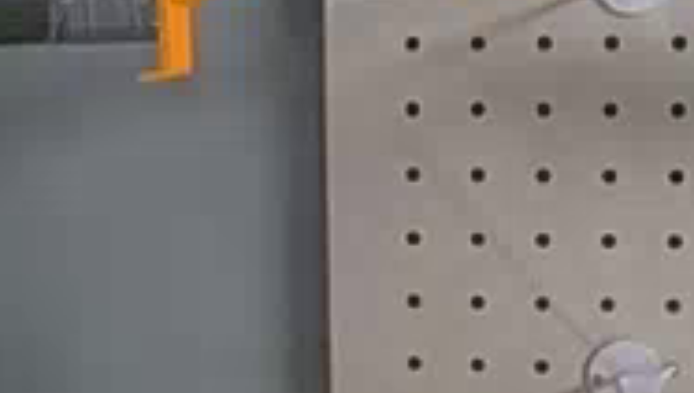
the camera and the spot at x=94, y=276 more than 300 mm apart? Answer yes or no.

yes

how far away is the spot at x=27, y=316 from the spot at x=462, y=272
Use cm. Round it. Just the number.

23

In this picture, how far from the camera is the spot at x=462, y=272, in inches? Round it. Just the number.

14

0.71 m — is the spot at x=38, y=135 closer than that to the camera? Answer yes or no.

yes

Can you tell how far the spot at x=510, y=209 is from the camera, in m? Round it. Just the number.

0.35

